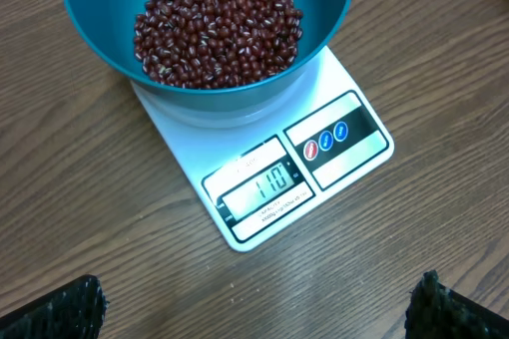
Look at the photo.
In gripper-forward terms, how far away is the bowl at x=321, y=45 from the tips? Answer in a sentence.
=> Along the gripper's pointing direction, the bowl at x=321, y=45 lies ahead of the fingertips by 115 millimetres.
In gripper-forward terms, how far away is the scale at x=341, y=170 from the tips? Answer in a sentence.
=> Along the gripper's pointing direction, the scale at x=341, y=170 lies ahead of the fingertips by 155 millimetres.
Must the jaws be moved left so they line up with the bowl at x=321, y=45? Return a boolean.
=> false
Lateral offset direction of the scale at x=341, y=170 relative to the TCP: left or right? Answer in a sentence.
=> To grasp the scale at x=341, y=170, the jaws have to slide right.
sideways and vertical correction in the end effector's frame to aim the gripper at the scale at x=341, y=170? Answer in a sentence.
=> Aligning the claw with the scale at x=341, y=170 in the gripper's own frame takes 60 millimetres right and 30 millimetres down.
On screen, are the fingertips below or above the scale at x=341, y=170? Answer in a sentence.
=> The fingertips appear below the scale at x=341, y=170 in the photo.
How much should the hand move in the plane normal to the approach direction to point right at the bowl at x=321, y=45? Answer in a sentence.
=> To line the gripper up with the bowl at x=321, y=45 in its own frame, it should move 32 millimetres right and 61 millimetres up.
